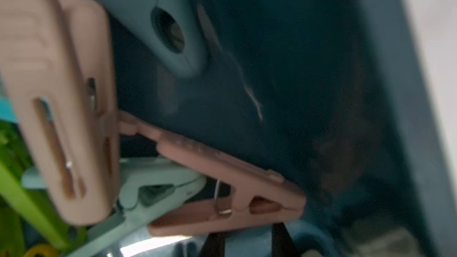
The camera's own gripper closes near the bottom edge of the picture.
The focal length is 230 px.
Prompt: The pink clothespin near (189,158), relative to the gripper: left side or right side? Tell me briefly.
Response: Easy: left.

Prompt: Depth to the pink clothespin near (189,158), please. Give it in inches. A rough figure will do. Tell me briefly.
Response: Looks like 3 inches.

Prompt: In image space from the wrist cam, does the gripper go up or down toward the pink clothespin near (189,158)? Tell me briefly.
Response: Up, in its own frame.

